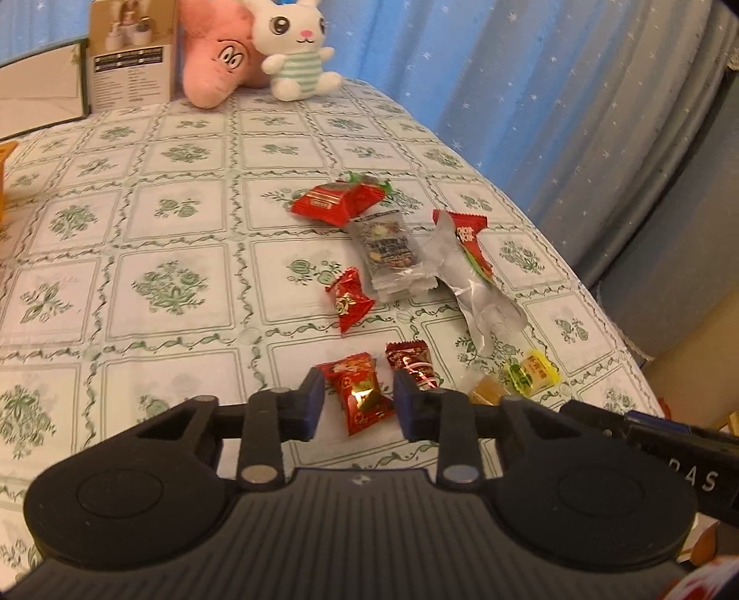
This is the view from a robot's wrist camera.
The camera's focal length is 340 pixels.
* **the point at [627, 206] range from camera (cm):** 86.5
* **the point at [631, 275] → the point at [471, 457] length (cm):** 120.9
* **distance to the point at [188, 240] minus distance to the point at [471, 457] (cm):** 16.2
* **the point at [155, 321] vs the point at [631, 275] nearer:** point at [155, 321]
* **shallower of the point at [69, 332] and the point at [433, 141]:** point at [69, 332]
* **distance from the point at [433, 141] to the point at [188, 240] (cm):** 35.4
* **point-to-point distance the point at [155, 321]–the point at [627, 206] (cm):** 125.7
